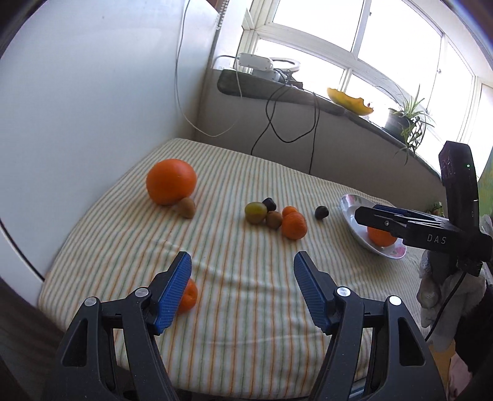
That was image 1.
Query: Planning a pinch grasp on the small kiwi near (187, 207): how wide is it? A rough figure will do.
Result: Approximately 26 mm
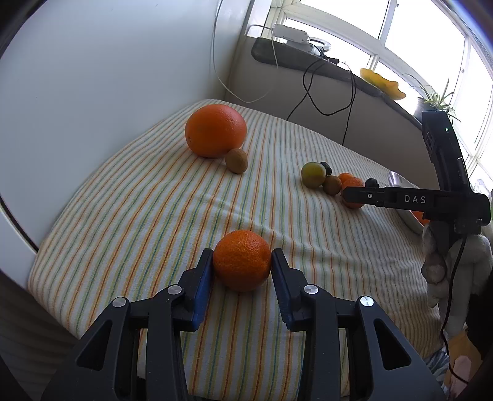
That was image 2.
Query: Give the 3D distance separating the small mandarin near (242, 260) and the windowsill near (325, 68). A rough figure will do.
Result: Approximately 587 mm
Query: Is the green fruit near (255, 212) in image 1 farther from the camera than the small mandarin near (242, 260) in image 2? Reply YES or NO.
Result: YES
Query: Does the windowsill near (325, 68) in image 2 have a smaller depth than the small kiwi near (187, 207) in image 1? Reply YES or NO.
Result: NO
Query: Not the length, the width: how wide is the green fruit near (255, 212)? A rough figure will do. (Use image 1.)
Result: Approximately 32 mm
